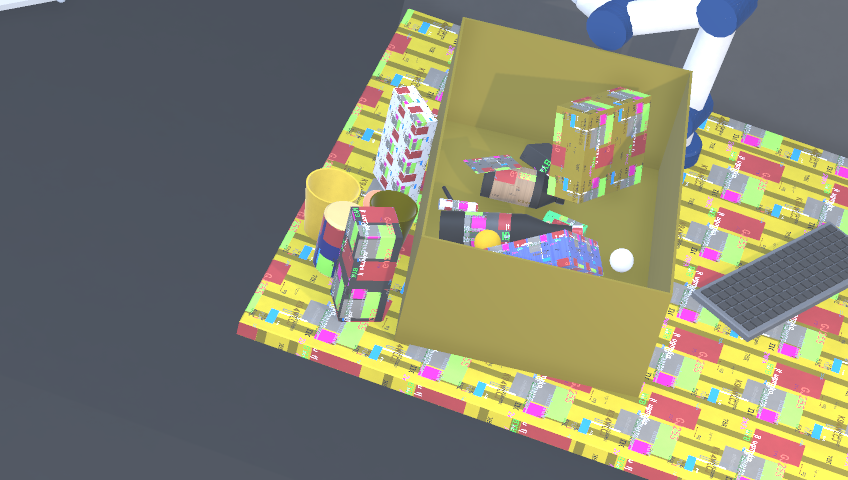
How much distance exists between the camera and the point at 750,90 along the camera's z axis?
582.1 centimetres

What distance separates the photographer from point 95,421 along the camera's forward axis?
6199 mm

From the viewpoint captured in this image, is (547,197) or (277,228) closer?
(547,197)

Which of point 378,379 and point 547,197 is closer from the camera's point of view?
point 378,379

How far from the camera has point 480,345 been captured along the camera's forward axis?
17.103 ft

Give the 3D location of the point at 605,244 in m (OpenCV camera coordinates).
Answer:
(0.304, 0.008, 5.517)

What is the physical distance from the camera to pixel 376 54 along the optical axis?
7.260m

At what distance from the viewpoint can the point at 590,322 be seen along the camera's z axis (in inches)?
203.04

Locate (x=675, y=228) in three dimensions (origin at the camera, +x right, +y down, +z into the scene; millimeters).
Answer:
(400, -18, 5239)

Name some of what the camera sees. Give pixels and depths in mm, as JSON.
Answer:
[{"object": "bottle", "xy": [499, 223], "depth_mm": 5323}]

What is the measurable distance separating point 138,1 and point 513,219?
6.935 feet

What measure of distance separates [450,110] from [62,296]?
1.129 metres

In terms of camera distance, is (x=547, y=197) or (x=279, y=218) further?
(x=279, y=218)

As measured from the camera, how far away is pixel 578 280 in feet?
16.757

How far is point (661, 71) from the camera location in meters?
5.573

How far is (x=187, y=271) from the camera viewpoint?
6.579m

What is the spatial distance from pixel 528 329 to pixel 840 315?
24.51 inches

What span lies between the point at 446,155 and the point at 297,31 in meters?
1.711
